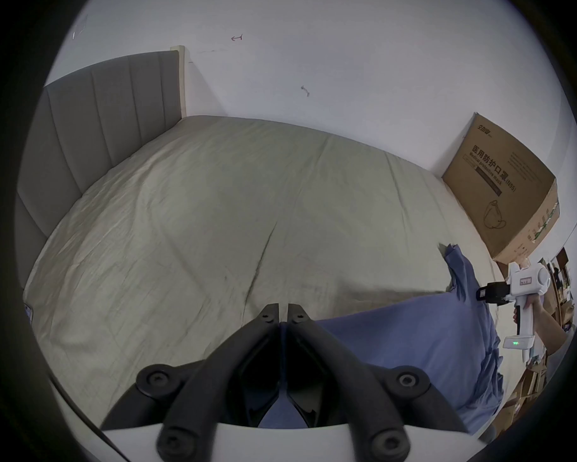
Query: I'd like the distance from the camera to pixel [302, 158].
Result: 49.7 cm.
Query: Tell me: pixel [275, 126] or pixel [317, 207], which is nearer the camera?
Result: Pixel [317, 207].
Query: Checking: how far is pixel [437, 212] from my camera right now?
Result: 48.4 cm.
